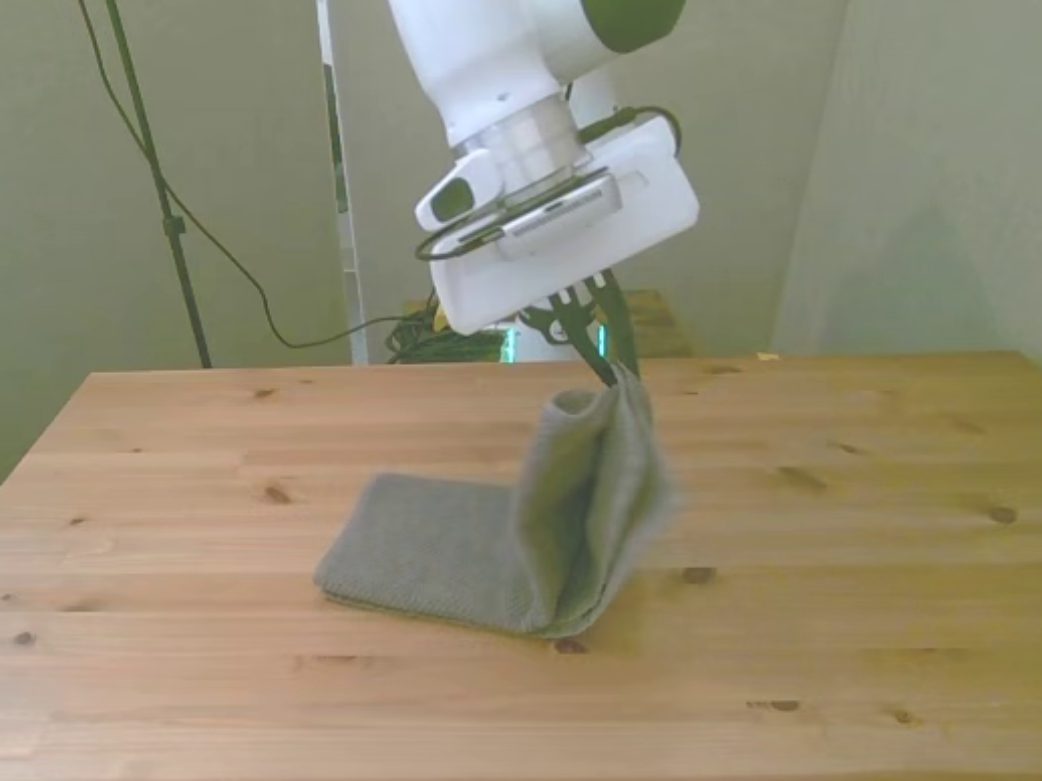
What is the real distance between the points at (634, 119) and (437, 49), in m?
0.150
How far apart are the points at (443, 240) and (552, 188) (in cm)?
8.4
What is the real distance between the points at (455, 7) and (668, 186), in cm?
18.9
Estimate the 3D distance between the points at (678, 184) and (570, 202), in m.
0.077
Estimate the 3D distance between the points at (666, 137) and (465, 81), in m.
0.152
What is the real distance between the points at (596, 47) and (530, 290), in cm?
17.7
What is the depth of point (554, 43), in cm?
56.6
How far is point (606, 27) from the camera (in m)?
0.548
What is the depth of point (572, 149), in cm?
54.2
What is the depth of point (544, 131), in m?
0.529
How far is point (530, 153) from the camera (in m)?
0.531
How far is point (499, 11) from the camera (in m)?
0.509
